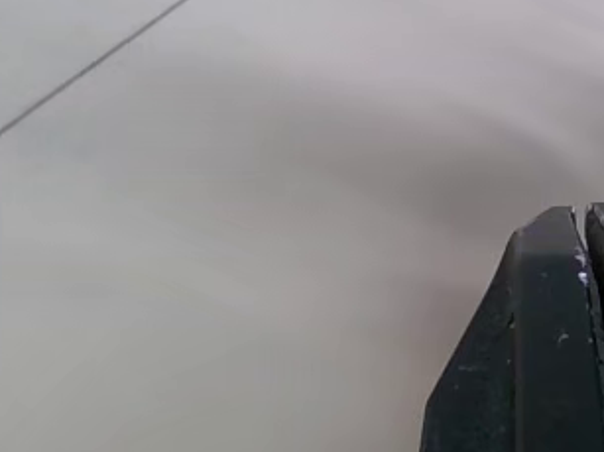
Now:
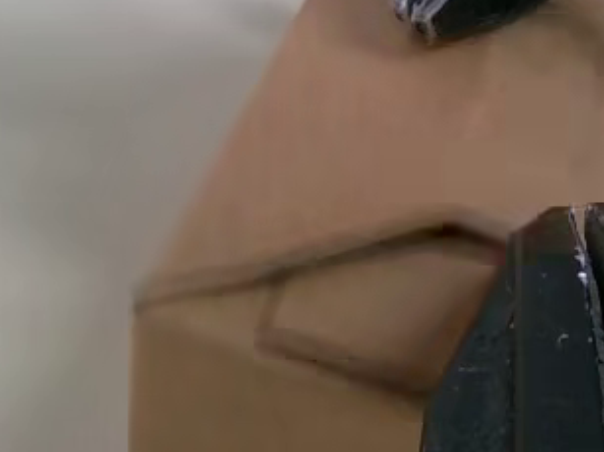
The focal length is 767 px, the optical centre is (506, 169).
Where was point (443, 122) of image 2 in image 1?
out of view
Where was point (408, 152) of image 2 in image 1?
out of view
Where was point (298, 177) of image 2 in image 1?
hidden
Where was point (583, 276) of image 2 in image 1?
on the gripper
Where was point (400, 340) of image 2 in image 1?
out of view
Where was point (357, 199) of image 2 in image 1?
out of view
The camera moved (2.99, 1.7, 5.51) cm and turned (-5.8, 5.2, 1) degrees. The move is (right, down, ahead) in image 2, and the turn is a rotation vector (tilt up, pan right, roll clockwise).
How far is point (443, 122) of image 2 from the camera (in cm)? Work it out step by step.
Match in image 1: out of view, so can't triangulate
Depth by eye ≈ 11.5 cm
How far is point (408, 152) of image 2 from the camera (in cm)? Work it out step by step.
Match in image 1: out of view, so can't triangulate
Depth by eye ≈ 10.9 cm
